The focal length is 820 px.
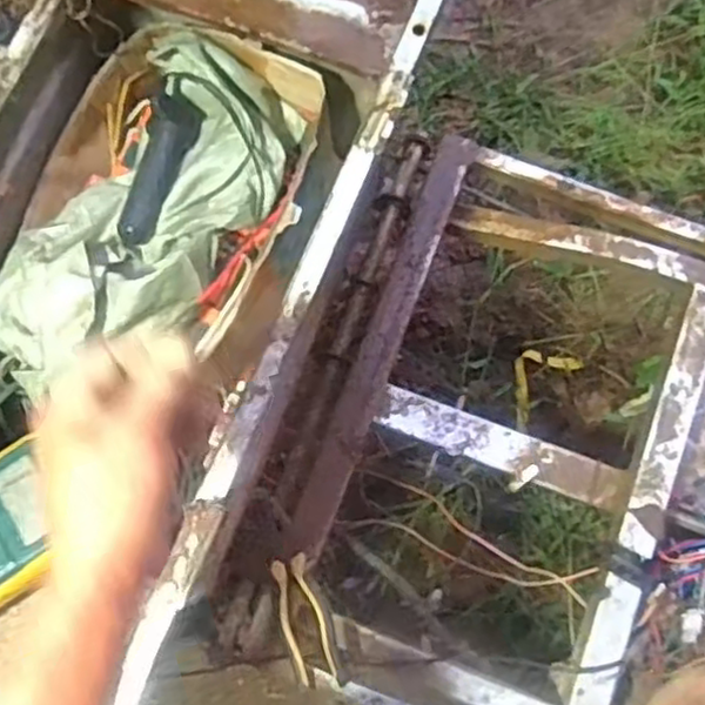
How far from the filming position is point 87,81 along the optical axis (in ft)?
2.57

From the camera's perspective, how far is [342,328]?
38.70 inches

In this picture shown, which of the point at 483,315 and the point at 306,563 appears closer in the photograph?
the point at 306,563

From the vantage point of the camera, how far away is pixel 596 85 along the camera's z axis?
135.4 cm

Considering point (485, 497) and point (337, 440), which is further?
point (485, 497)

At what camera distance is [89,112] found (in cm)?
82.1

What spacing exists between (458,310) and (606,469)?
14.93 inches

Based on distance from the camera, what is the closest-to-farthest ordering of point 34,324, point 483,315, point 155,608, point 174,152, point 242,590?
point 155,608
point 34,324
point 174,152
point 242,590
point 483,315

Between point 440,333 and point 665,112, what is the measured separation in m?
0.52

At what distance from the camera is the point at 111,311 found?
2.376ft

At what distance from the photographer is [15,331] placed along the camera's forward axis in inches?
29.13

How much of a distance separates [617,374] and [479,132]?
17.14 inches

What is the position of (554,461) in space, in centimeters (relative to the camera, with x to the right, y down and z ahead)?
(23.2, 12.6, 95.3)

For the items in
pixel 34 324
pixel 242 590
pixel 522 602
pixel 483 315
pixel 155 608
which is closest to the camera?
pixel 155 608

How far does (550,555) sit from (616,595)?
11.98 inches

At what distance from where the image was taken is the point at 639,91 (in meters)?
1.34

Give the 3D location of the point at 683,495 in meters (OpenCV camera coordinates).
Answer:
(0.372, 0.161, 0.930)

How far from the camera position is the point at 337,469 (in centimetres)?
88.5

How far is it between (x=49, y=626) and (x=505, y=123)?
112.7cm

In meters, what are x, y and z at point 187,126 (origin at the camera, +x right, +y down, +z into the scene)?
(-0.165, -0.226, 0.822)

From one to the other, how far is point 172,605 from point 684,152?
1096 mm

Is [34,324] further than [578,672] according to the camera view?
No

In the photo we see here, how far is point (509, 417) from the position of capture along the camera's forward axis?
1217mm
